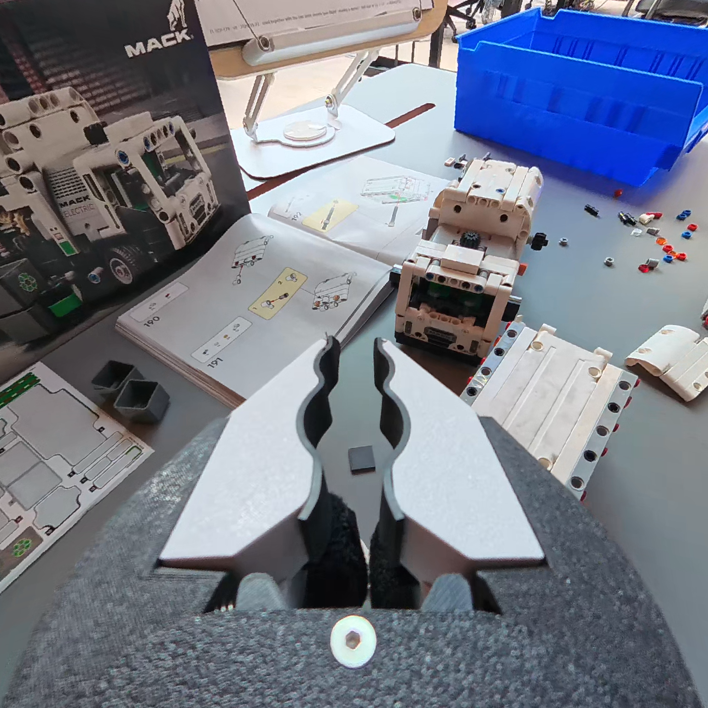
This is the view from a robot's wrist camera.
Query: The large white ribbed panel at pixel (548, 401) vs the white truck cab at pixel (462, 286): is the first one farther from the camera?
Result: no
Query: Please determine how far apart the white truck cab at pixel (462, 286) and the small dark tile at pixel (360, 459) are. [cm]
Result: 13.0 cm
Query: Determine whether point (58, 119) is positioned at a distance of less than 60 cm from the camera.
Result: yes
